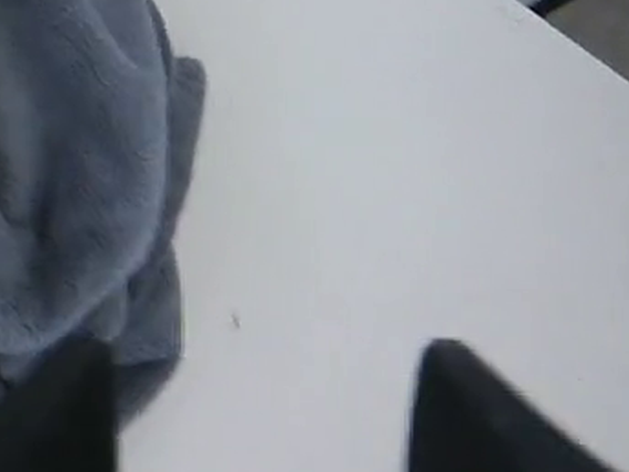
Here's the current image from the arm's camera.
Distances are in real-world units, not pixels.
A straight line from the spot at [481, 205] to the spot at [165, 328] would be 259 mm long.
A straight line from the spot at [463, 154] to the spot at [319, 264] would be 147 mm long.
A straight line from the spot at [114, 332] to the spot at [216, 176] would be 142 mm long.
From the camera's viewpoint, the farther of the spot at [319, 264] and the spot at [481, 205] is the spot at [481, 205].
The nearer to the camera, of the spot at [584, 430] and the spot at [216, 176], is the spot at [216, 176].
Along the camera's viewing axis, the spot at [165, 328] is 382 mm out.
